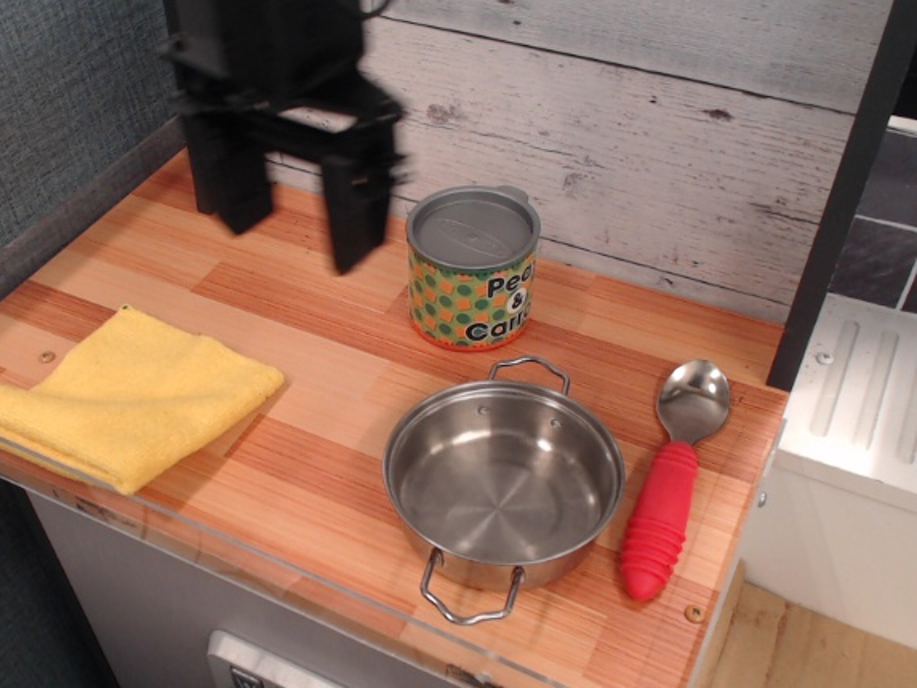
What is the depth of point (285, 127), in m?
0.343
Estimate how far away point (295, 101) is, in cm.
32.0
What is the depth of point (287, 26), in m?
0.308
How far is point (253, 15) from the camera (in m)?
0.306
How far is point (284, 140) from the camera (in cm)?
34.3
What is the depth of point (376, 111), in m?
0.312
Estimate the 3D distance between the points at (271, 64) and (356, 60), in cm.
3.6
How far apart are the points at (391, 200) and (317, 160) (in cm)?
3.1
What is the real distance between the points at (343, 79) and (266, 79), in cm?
2.6
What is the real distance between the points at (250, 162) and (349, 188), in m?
0.074
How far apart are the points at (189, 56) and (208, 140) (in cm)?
2.9
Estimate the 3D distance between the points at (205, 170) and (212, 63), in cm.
4.1
